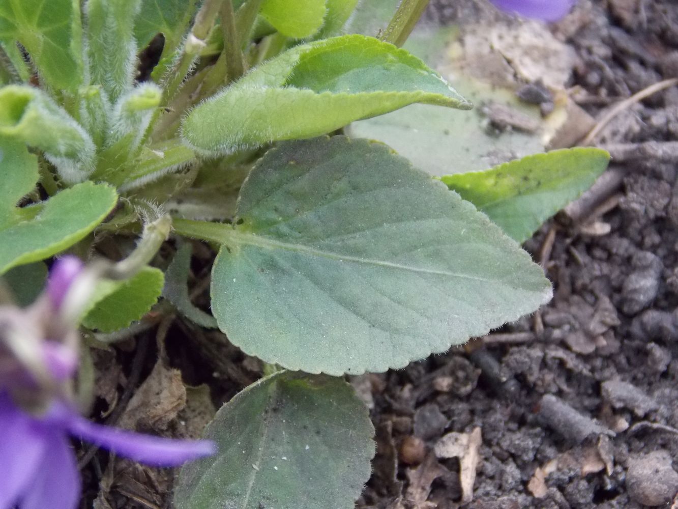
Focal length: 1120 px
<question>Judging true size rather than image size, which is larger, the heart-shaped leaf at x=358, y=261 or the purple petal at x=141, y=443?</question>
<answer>heart-shaped leaf</answer>
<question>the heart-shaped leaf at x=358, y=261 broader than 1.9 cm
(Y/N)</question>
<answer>Y</answer>
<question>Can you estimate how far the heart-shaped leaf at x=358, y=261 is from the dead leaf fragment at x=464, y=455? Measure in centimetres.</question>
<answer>3.6</answer>
